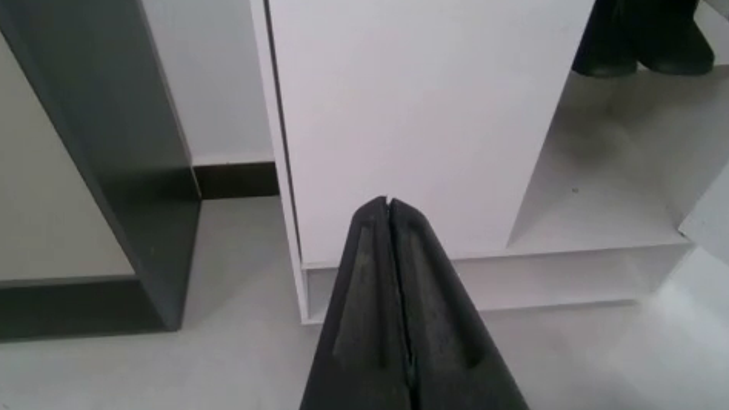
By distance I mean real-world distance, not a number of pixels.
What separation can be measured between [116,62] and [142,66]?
0.232 feet

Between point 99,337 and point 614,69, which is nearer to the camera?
point 614,69

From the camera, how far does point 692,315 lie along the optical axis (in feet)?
2.092

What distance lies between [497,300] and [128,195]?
44.2 centimetres

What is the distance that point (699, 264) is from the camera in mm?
693

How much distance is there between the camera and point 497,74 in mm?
381

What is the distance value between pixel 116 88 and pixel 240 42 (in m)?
0.173

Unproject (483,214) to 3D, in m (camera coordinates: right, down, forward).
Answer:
(0.115, 0.010, 0.495)

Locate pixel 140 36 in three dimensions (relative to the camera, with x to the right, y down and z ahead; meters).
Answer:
(-0.246, -0.185, 0.553)

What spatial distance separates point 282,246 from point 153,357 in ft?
0.730

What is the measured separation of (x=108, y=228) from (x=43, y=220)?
0.055 m

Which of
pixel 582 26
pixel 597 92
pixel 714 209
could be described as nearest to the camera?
pixel 582 26

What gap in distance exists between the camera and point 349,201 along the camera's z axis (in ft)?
1.522

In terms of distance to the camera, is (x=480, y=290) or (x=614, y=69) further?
(x=480, y=290)

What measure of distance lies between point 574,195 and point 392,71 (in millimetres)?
331

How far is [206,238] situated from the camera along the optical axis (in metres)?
0.714

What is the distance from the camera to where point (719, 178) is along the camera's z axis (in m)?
0.504

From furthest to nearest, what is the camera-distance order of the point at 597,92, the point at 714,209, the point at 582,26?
the point at 597,92
the point at 714,209
the point at 582,26

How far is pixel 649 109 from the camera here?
0.614m

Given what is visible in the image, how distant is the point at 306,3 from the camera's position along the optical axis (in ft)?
1.079

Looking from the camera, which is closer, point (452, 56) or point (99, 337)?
point (452, 56)

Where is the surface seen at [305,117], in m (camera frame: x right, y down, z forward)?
(-0.046, -0.067, 0.393)

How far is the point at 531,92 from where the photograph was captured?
397 mm
